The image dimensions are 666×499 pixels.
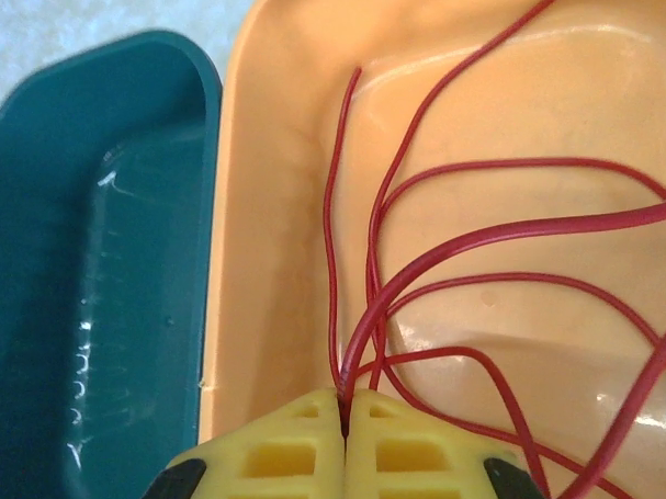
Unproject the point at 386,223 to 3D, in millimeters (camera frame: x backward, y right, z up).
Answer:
(-186, 23, 11)

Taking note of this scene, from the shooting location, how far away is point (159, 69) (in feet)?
0.641

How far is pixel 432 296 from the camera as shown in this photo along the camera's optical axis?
0.568ft

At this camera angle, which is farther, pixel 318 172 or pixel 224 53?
pixel 224 53

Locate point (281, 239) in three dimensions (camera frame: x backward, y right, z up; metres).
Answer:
(-0.171, -0.020, 0.004)

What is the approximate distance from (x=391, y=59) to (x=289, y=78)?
0.161ft

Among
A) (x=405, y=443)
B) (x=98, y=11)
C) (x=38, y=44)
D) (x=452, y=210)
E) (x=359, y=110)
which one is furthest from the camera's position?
(x=38, y=44)

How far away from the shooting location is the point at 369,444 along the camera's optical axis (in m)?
0.068

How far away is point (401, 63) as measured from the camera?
0.190 m

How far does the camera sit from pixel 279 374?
164mm

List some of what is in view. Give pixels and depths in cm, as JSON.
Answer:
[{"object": "teal bin", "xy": [97, 258], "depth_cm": 26.5}, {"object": "orange bin", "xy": [284, 202], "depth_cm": 17.4}]

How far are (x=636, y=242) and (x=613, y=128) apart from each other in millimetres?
42

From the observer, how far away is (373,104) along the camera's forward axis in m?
0.196

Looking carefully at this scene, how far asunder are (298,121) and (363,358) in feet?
0.340

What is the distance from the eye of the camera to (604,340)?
145 millimetres

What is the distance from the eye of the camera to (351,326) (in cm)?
18.6

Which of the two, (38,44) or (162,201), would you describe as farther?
(38,44)

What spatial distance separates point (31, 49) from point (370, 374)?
375mm
